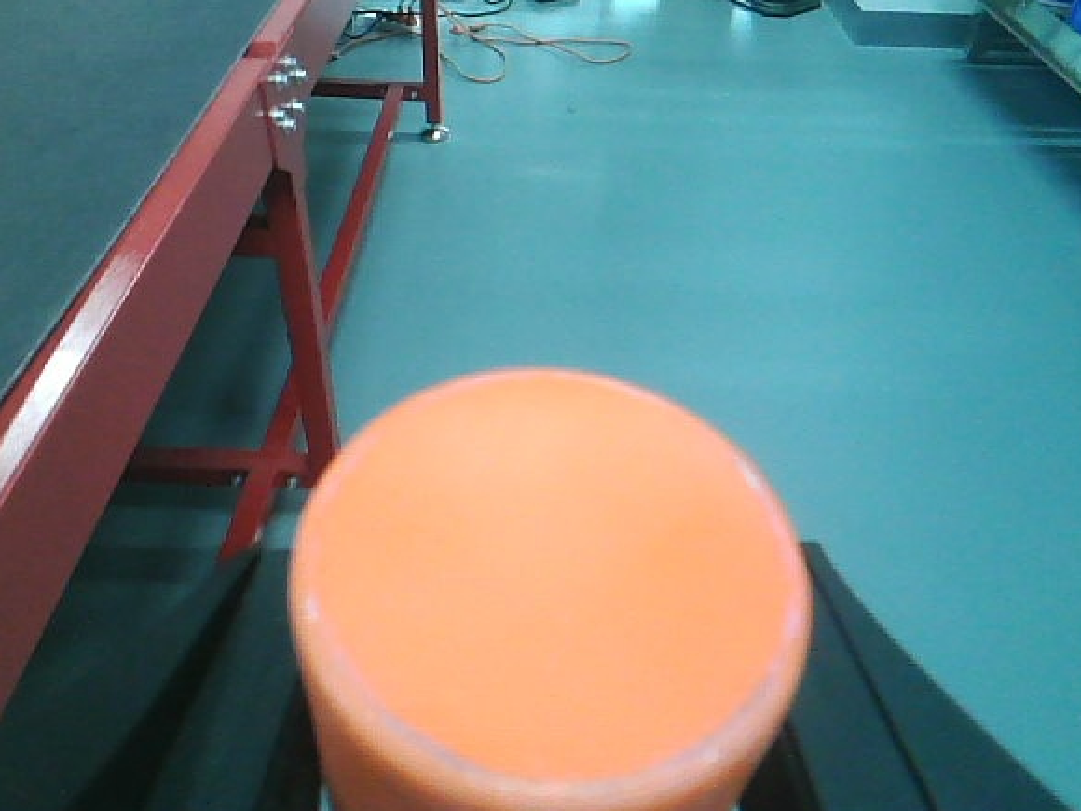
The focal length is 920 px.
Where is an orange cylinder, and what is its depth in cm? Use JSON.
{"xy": [550, 580], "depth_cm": 8.6}
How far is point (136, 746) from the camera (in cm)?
7.9
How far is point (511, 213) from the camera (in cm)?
229.9
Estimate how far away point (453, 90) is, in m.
2.946
